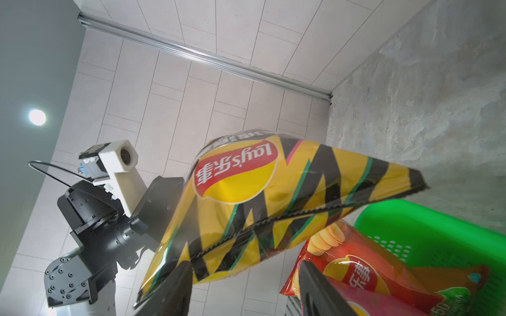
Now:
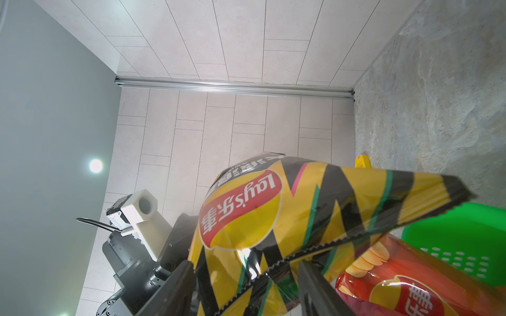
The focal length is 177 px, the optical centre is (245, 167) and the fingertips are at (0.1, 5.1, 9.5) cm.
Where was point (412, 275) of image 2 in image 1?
[359, 255]
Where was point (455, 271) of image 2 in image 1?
[389, 254]
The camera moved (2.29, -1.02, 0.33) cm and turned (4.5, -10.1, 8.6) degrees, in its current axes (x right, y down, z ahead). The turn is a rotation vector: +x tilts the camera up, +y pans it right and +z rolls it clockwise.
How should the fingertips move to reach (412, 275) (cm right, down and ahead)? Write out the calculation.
In image 1: (359, 255)
Lens distortion: small, but non-square pixels can throw off triangulation
Depth by eye ≈ 18.7 cm
Right of the camera ≈ 17.7 cm
Down from the camera ≈ 10.6 cm
Offset = (right, down, depth) - fingertips = (17.7, 10.6, 18.7) - (0.1, 5.1, 9.5) = (17.6, 5.5, 9.2) cm
Between the fingers? no
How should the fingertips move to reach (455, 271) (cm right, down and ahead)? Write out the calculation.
In image 1: (389, 254)
Lens distortion: small, but non-square pixels can throw off triangulation
Depth by eye ≈ 18.0 cm
Right of the camera ≈ 21.4 cm
Down from the camera ≈ 9.9 cm
Offset = (right, down, depth) - fingertips = (21.4, 9.9, 18.0) - (0.1, 5.1, 9.5) = (21.3, 4.8, 8.5) cm
Between the fingers? no
